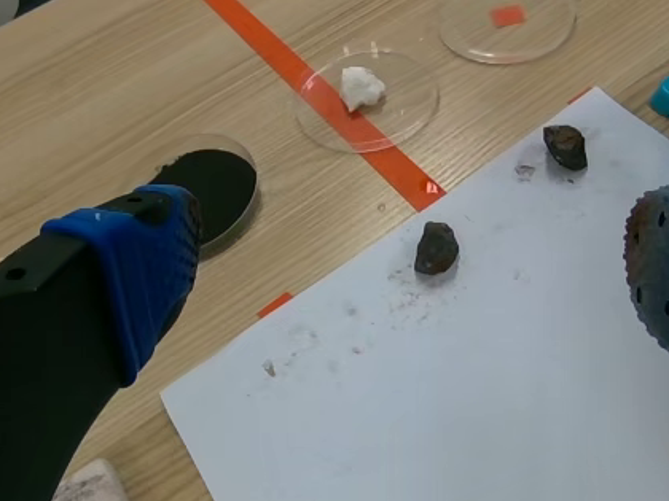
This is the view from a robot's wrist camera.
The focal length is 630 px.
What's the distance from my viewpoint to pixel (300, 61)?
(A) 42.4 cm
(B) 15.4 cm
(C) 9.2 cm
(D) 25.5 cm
A
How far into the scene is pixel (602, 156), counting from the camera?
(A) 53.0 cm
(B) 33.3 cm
B
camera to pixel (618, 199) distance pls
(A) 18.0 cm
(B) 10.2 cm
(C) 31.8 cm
C
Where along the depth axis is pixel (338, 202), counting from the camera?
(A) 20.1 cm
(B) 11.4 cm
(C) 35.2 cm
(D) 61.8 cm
C
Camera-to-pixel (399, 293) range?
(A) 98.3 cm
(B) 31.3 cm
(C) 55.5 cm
B
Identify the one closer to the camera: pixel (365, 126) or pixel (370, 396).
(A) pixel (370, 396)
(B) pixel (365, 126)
A
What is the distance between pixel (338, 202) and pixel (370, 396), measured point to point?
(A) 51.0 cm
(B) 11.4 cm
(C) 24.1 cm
B
